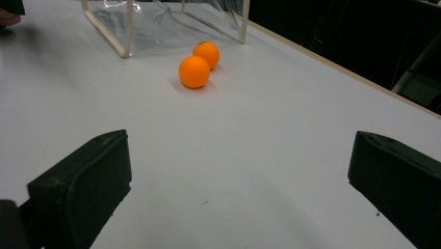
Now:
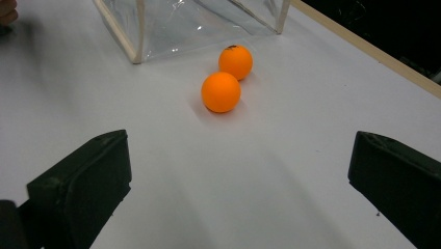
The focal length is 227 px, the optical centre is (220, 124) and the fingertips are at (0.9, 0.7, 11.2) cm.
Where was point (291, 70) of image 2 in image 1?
[252, 65]
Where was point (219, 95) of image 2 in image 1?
[193, 71]
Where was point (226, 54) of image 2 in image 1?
[198, 47]
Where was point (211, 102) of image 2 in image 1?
[187, 77]
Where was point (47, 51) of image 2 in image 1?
[47, 47]
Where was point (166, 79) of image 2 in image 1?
[150, 67]
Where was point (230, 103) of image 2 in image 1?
[202, 79]
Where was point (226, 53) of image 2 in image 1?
[198, 46]
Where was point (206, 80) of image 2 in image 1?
[182, 61]
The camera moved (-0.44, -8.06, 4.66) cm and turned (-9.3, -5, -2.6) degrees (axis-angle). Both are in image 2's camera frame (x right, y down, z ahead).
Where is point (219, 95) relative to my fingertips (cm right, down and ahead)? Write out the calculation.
Same point in image 1: (193, 71)
Lens distortion: small
Corrected for the turn = (193, 71) rotated by (9.3, 5, 2.6) degrees = (215, 30)
Disparity in y = 30 - 95 = -65 px
Pixels from centre = 30 - 124 = -94 px
Depth = (focal length * move down - pixels from centre * move ahead) / disparity = (227 * (-8.06) - (-94) * 4.66) / (-65) = (-1829.62 - (-438.04)) / (-65) = -1391.58 / (-65) = 21.4 cm
Right of the camera = (x - centre x) * depth / focal length = (219 - 220) * 21.4 / 227 = -0.1 cm
Down from the camera = (y - centre y) * depth / focal length = (95 - 124) * 21.4 / 227 = -2.7 cm
Offset = (right, down, depth) - fingertips = (-0.1, -2.7, 21.4) - (0.9, 0.7, 11.2) = (-1.0, -3.4, 10.2) cm
Between the fingers? no
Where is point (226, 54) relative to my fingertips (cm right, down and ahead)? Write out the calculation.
Same point in image 1: (198, 47)
Lens distortion: small
Corrected for the turn = (198, 47) rotated by (9.3, 5, 2.6) degrees = (222, 3)
Disparity in y = 3 - 54 = -51 px
Pixels from centre = 3 - 124 = -121 px
Depth = (focal length * move down - pixels from centre * move ahead) / disparity = (227 * (-8.06) - (-121) * 4.66) / (-51) = (-1829.62 - (-563.86)) / (-51) = -1265.76 / (-51) = 24.8 cm
Right of the camera = (x - centre x) * depth / focal length = (226 - 220) * 24.8 / 227 = 0.7 cm
Down from the camera = (y - centre y) * depth / focal length = (54 - 124) * 24.8 / 227 = -7.6 cm
Offset = (right, down, depth) - fingertips = (0.7, -7.6, 24.8) - (0.9, 0.7, 11.2) = (-0.2, -8.3, 13.6) cm
Between the fingers? no
